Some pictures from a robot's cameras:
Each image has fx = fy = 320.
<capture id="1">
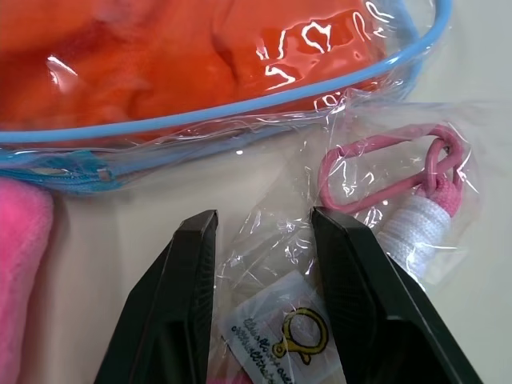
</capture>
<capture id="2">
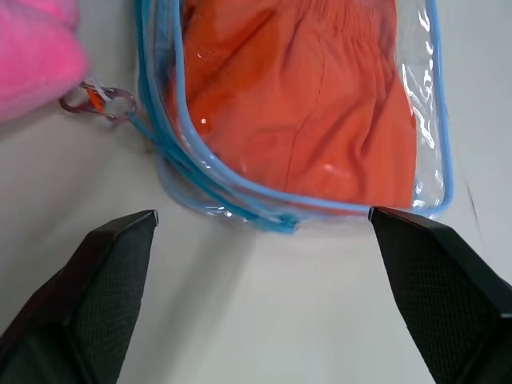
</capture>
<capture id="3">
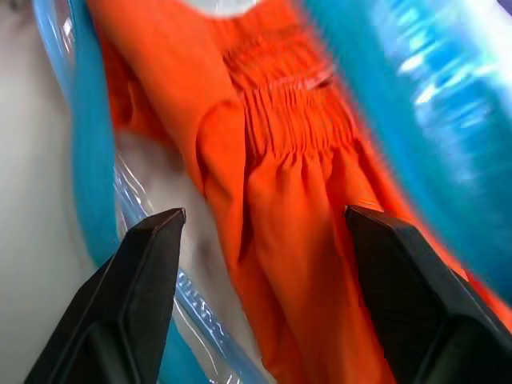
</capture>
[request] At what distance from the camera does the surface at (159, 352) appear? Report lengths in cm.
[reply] 7.4 cm
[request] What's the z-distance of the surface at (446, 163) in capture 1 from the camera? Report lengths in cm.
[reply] 9.5 cm
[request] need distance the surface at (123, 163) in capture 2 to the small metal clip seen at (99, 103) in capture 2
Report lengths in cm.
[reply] 2.6 cm
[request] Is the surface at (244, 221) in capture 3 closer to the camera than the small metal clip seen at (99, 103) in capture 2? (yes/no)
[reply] yes
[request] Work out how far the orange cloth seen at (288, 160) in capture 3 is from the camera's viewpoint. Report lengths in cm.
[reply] 11.2 cm
